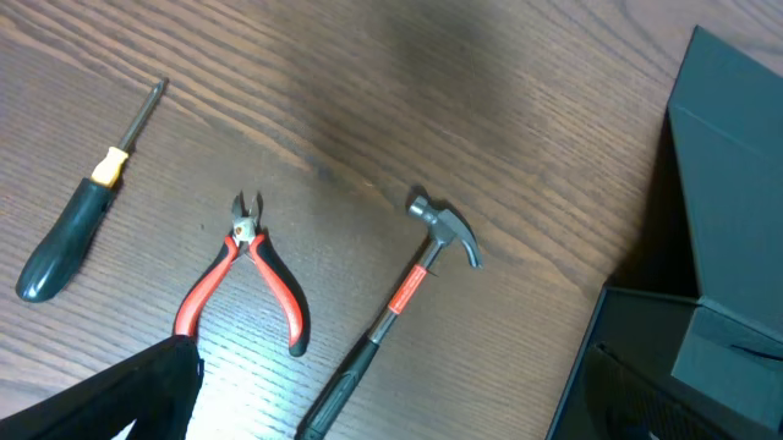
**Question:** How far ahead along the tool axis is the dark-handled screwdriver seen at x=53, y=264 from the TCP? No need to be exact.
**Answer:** 0.12 m forward.

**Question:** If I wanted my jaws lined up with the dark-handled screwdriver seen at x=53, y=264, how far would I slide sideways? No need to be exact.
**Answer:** 0.19 m left, more or less.

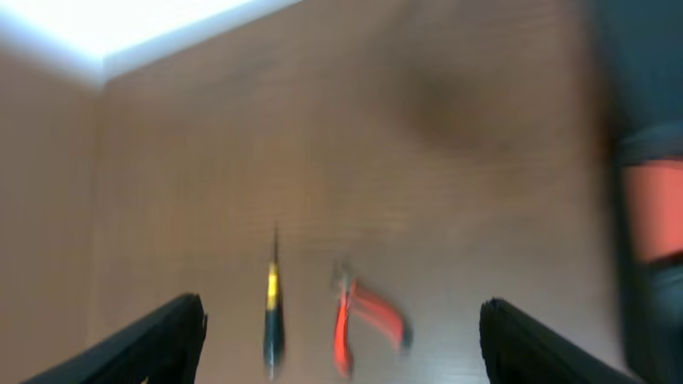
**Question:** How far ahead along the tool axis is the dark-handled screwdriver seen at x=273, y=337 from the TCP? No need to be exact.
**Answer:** 0.21 m forward.

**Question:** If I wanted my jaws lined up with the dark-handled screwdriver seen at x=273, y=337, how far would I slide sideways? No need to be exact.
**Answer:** 0.08 m left, more or less.

